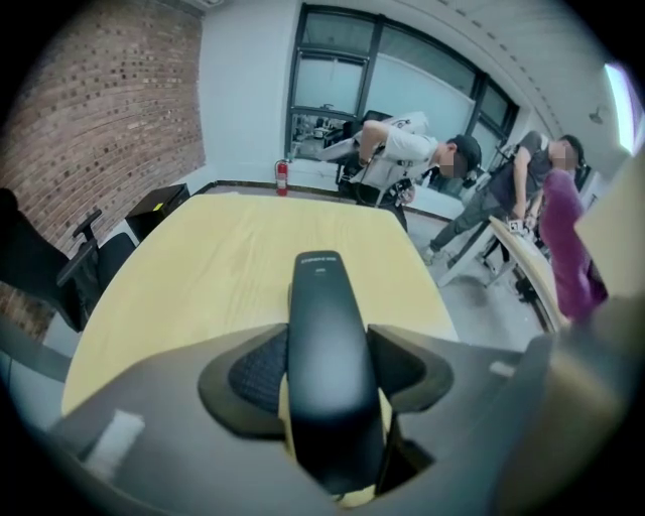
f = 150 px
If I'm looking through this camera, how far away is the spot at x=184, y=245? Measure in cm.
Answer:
23 cm
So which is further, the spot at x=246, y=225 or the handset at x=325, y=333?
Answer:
the spot at x=246, y=225
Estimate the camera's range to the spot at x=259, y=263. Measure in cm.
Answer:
22 cm
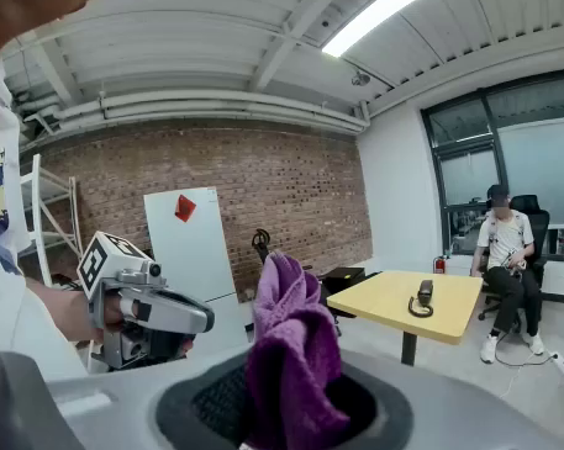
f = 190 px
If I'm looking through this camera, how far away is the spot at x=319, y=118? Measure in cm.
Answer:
240 cm
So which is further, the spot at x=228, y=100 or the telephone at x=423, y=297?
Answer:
the spot at x=228, y=100
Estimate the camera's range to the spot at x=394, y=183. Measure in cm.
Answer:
262 cm
